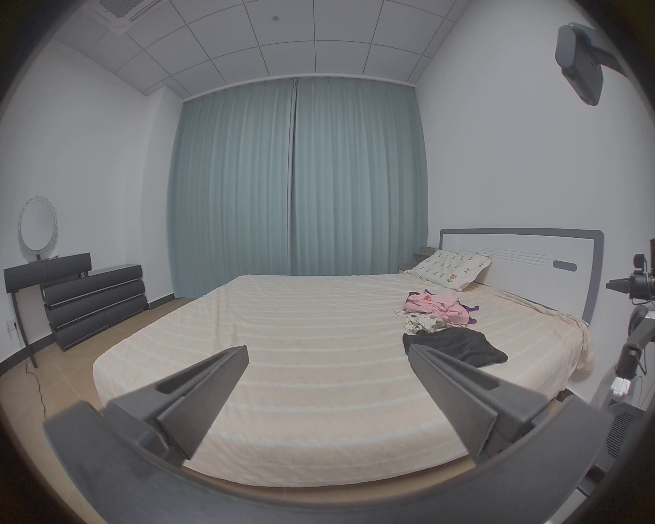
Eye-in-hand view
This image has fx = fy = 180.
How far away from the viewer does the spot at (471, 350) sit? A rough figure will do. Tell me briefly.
Roughly 42 cm.
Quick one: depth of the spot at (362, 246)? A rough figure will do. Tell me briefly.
Roughly 195 cm from the viewpoint.
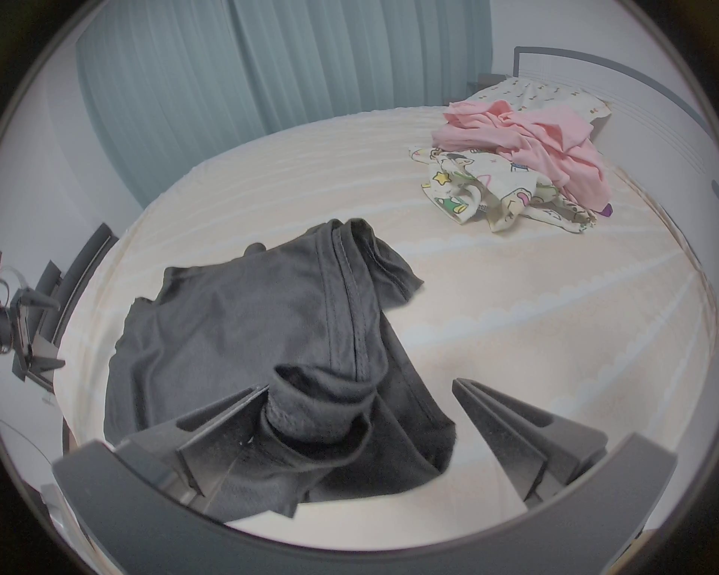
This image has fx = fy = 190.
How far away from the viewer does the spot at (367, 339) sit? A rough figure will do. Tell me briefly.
Roughly 12 cm.
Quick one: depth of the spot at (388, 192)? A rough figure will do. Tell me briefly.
Roughly 23 cm from the viewpoint.
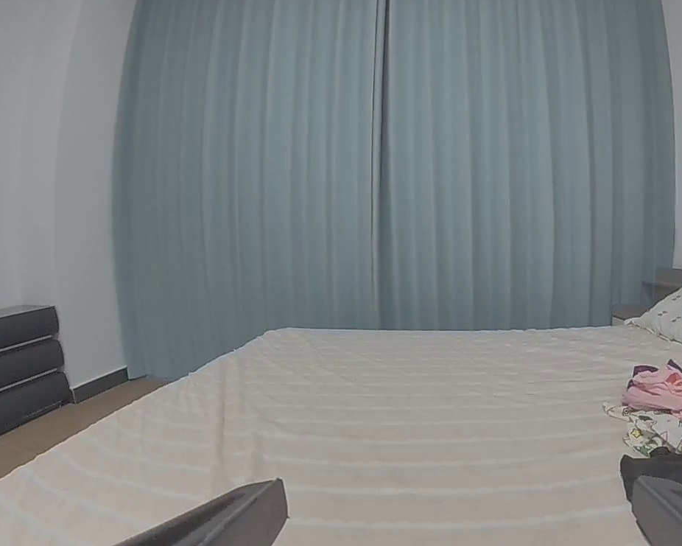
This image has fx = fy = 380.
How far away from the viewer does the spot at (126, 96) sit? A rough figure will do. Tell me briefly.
Roughly 233 cm.
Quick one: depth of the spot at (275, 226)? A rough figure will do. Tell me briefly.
Roughly 210 cm from the viewpoint.
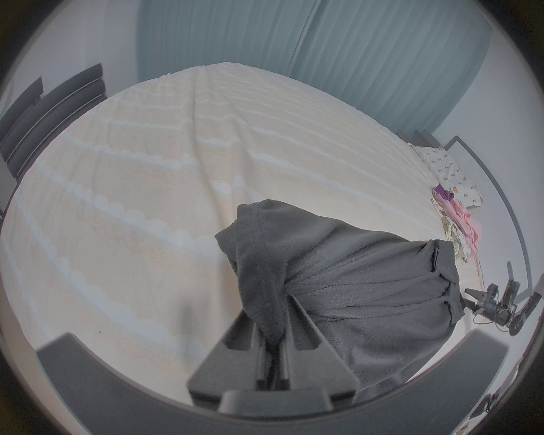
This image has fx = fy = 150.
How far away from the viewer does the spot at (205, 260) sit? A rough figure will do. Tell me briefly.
Roughly 10 cm.
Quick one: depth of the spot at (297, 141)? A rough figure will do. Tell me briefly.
Roughly 25 cm from the viewpoint.
